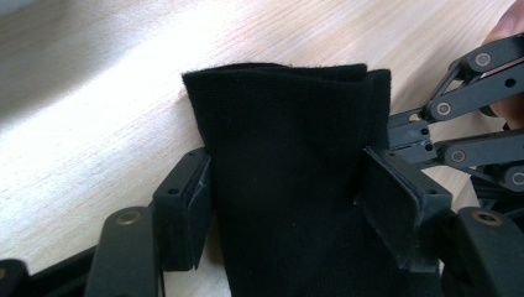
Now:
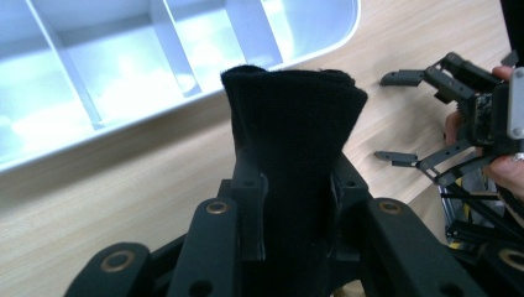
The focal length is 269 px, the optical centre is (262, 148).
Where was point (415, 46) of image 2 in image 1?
out of view
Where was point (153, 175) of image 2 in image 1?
out of view
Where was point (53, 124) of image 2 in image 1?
out of view
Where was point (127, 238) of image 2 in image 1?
out of view
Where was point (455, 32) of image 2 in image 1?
out of view
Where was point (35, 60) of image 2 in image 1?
out of view
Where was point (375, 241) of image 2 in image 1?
on the gripper
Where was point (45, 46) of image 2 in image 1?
out of view
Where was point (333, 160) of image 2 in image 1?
on the gripper
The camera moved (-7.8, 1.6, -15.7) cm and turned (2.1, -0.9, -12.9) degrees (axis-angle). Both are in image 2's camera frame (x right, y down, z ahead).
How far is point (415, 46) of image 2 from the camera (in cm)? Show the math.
Match in image 1: out of view, so can't triangulate
Depth ~ 33.2 cm
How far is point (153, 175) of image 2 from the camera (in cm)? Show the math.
Match in image 1: out of view, so can't triangulate
Depth ~ 20.3 cm
